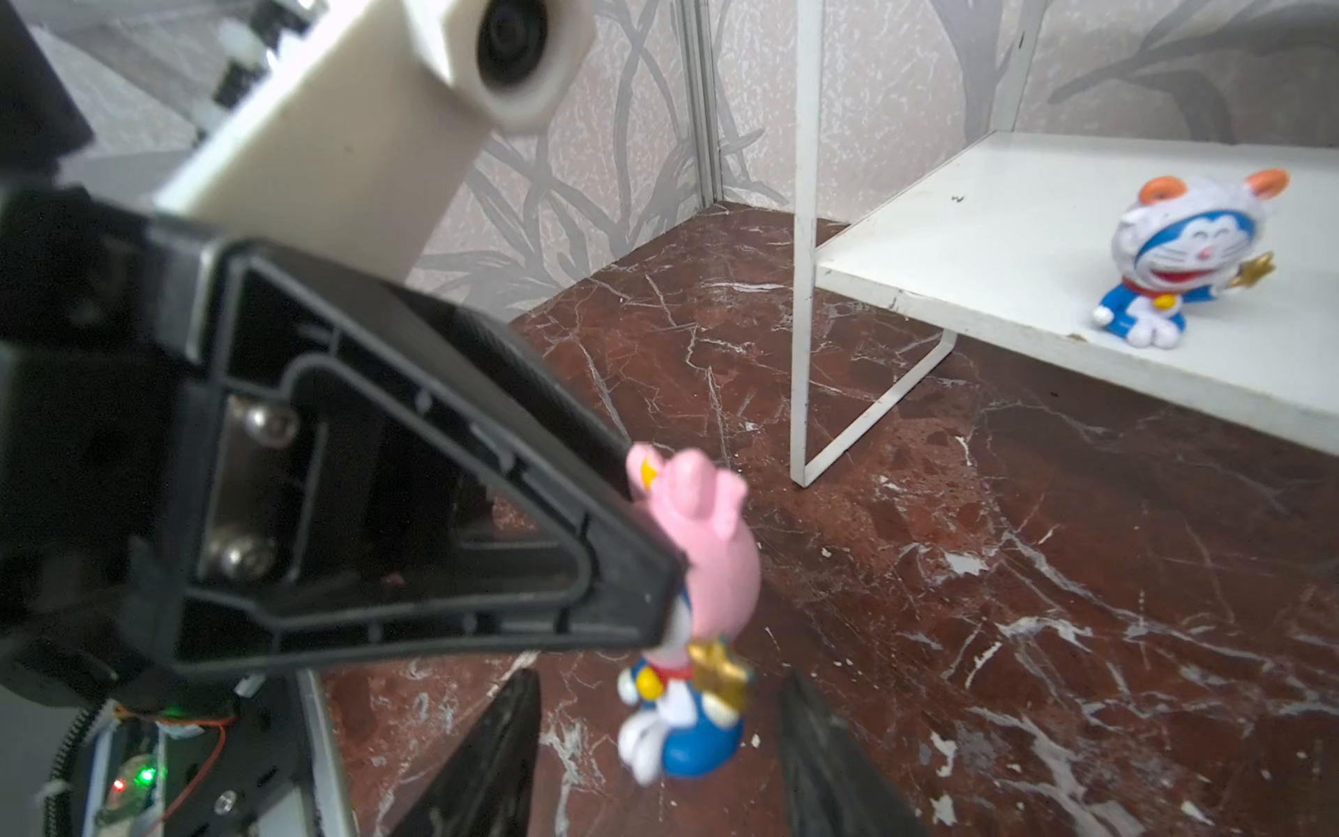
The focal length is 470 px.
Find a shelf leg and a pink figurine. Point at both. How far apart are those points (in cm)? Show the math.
Shelf leg: at (806, 472), depth ≈ 34.8 cm
Pink figurine: at (681, 736), depth ≈ 7.8 cm
Offset across the image ≈ 11.0 cm
Depth offset = 34.8 − 7.8 = 27.0 cm
Total distance = √(offset across the image² + depth offset²) = √(11.0² + 27.0²) = 29.2 cm
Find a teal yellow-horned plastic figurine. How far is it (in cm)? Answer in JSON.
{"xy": [1192, 228], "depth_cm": 13.4}
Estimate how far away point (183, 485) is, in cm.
7.3
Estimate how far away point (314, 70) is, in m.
0.080
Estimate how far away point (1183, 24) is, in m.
0.377
